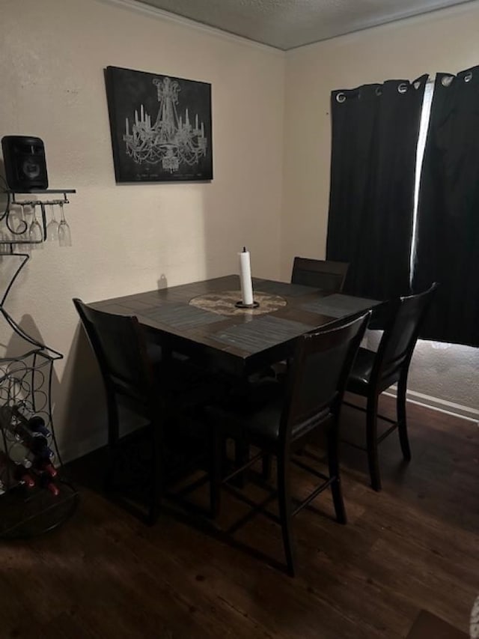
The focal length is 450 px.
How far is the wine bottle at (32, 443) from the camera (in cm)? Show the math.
Opposite edges: (20, 422), (48, 459)
Physical size ≈ 18.6 cm
Size in the image = √((48 - 20)² + (459 - 422)²) = 46 px
Depth = focal length × physical size / size in the image = 450 × 18.6 / 46 = 182.0 cm
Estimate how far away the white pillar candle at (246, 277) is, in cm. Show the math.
Opposite edges: (243, 247), (248, 307)
Physical size ≈ 28.0 cm
Size in the image = √((248 - 243)² + (307 - 247)²) = 60 px
Depth = focal length × physical size / size in the image = 450 × 28.0 / 60 = 210.0 cm
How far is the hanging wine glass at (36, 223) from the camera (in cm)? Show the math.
Opposite edges: (35, 205), (35, 246)
Physical size ≈ 18.3 cm
Size in the image = 246 - 205 = 41 px
Depth = focal length × physical size / size in the image = 450 × 18.3 / 41 = 200.9 cm
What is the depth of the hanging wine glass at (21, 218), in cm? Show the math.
Opposite edges: (22, 205), (22, 234)
Physical size ≈ 12.8 cm
Size in the image = 234 - 205 = 29 px
Depth = focal length × physical size / size in the image = 450 × 12.8 / 29 = 198.6 cm
